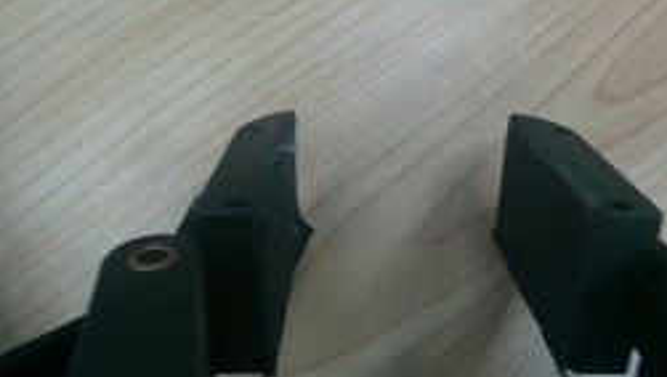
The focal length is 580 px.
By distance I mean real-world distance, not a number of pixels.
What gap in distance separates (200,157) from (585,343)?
0.078 metres

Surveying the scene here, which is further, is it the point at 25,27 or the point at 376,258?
the point at 25,27

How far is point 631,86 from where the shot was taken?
0.395 feet

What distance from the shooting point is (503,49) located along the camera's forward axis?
126 millimetres

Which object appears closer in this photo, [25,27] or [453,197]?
[453,197]

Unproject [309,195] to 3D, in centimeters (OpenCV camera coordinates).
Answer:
(-0.5, 0.1, 11.4)

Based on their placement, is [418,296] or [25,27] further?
[25,27]

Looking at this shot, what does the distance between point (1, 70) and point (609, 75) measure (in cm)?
13.4

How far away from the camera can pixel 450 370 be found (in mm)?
100

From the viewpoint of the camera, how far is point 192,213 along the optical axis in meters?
0.072

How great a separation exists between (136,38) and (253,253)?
0.080 metres

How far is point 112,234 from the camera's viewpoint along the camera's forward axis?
11.2 centimetres

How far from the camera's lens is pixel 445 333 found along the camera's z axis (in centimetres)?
10.3

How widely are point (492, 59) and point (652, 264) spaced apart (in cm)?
6.7

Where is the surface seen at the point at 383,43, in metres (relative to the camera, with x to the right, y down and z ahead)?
(0.011, -0.033, 0.127)

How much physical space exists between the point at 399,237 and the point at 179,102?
0.180ft

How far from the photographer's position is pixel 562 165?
7.7cm

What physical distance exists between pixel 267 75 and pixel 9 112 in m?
0.056

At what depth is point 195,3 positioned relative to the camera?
0.439 ft

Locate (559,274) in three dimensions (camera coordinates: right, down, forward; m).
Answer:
(0.030, 0.011, 0.077)

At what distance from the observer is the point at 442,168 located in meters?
0.115
